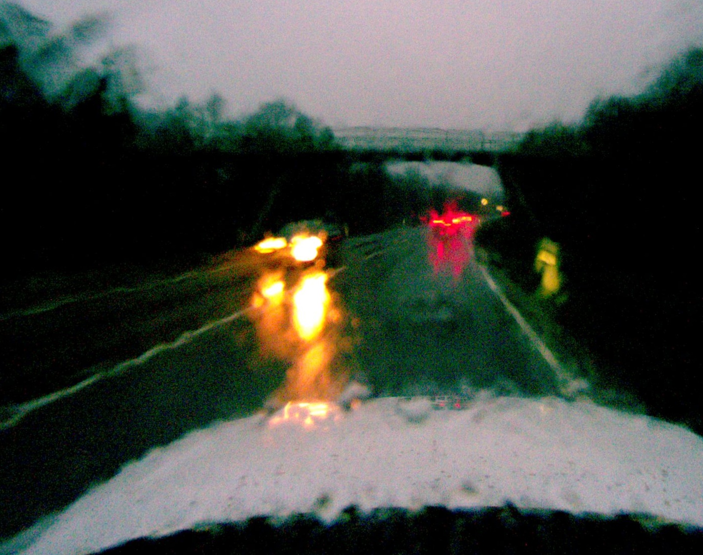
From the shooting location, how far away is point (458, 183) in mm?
45840

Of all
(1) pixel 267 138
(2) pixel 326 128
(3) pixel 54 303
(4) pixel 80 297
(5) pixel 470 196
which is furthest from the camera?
(5) pixel 470 196

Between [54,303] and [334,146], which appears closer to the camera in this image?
[54,303]

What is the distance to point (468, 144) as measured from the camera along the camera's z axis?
2950 cm

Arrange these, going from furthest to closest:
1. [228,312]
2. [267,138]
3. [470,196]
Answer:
[470,196], [267,138], [228,312]

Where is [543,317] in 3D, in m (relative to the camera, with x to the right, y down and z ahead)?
(2.92, 0.62, 7.16)

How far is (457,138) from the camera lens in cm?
2914

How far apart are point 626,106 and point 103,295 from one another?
616 inches

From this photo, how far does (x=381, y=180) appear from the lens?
2965 inches

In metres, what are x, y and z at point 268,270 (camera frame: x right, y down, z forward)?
(-2.67, -0.28, 16.64)

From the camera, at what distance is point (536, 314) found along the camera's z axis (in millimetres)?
7680

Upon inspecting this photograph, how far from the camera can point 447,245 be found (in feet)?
110

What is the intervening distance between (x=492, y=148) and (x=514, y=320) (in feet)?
83.4

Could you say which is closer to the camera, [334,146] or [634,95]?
[634,95]

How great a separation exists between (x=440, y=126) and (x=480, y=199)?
1835 cm

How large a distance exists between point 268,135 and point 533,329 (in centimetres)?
2644

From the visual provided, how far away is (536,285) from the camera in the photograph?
340 inches

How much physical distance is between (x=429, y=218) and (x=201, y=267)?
19.9 meters

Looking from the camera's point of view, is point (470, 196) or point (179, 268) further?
point (470, 196)

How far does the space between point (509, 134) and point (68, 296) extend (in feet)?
87.2

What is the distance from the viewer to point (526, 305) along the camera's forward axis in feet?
27.1

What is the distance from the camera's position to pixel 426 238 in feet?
110

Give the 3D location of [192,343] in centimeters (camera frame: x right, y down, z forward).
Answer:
(-196, 79, 667)
